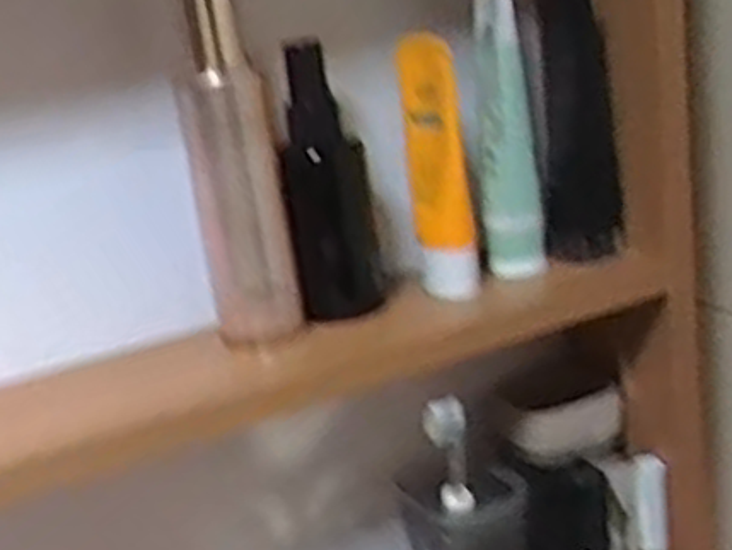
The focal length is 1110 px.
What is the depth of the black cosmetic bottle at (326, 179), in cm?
53.2
